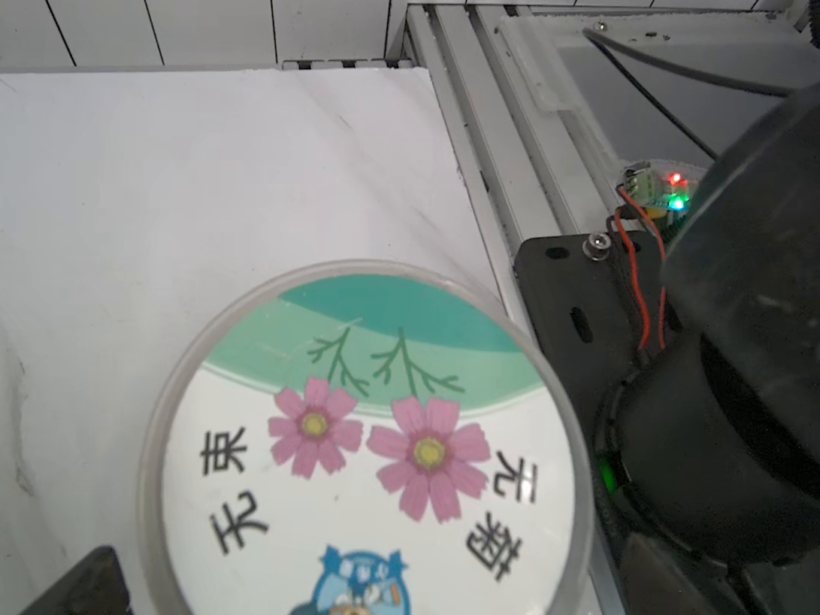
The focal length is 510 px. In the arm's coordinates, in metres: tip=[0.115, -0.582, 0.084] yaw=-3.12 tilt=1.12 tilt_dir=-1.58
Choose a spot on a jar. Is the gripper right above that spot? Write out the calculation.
Jar: at (361, 486)
Where the gripper would land: (366, 563)
Gap right in the image ≈ -0.002 m
Gap up in the image ≈ 0.008 m
Image right, in the arm's axes = (cos(yaw), sin(yaw)) = (cos(-3.12), sin(-3.12)) = (-1.000, -0.022)
Image up, in the arm's axes = (-sin(yaw), cos(yaw)) = (0.022, -1.000)
Move = gap right × image right + gap up × image up = -0.002 × (-1.000, -0.022) + 0.008 × (0.022, -1.000) = (0.002, -0.008) m
New position = tip + move = (0.115, -0.582) + (0.002, -0.008) = (0.117, -0.590) m
Distance to move = √(0.002² + (-0.008)²) = 0.008 m
Lined up (within 0.02 m)? 0.008 < 0.02, so yes
